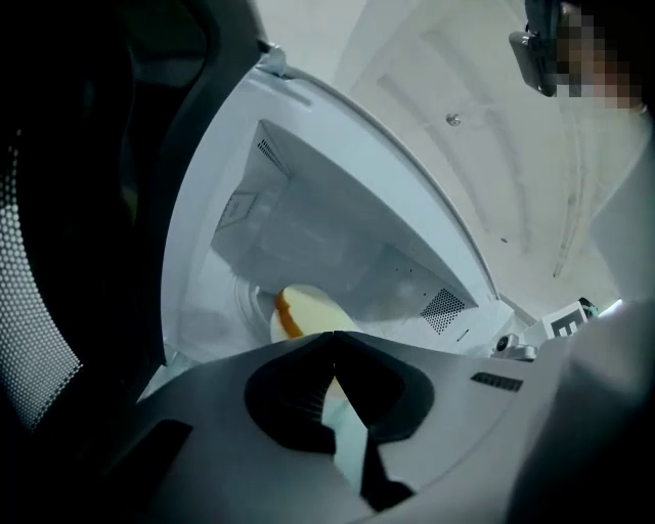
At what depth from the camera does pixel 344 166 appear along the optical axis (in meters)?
0.071

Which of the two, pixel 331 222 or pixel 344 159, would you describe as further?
pixel 331 222

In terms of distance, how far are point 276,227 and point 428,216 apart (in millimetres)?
287

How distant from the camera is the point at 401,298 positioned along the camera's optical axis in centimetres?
26.4

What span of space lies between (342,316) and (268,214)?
23.6cm

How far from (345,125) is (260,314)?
0.668 feet

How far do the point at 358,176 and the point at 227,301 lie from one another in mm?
189

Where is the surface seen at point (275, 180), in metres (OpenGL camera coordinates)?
(-0.088, 0.127, -0.227)

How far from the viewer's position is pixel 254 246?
0.293 m

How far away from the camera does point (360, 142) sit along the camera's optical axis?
0.067 metres

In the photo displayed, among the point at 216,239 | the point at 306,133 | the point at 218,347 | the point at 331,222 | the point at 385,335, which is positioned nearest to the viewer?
the point at 306,133

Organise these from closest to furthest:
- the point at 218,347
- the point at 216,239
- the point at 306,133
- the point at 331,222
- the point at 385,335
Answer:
the point at 306,133, the point at 218,347, the point at 216,239, the point at 385,335, the point at 331,222

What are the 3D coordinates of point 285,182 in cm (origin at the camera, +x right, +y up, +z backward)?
(-8.4, 14.3, -26.7)

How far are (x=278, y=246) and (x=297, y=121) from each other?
0.285m

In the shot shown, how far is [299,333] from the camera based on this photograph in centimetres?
15.3

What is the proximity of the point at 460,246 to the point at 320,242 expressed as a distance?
0.268 metres

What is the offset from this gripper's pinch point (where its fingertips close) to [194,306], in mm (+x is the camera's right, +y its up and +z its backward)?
(-142, 5, -11)

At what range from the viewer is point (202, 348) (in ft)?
0.347

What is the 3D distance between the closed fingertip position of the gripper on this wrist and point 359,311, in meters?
0.248

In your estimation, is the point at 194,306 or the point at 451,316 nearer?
the point at 194,306

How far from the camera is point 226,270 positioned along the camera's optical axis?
7.25 inches

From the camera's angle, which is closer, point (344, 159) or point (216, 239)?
point (344, 159)

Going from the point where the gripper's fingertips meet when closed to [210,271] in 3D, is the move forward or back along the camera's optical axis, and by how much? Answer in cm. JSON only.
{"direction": "forward", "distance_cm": 4.5}

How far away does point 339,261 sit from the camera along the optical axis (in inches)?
14.26

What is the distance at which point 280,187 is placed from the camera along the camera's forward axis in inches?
10.70

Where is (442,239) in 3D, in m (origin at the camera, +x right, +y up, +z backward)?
(0.083, 0.014, -0.099)

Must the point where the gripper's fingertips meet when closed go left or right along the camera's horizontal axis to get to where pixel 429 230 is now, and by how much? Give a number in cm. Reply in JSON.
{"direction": "right", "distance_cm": 6.0}
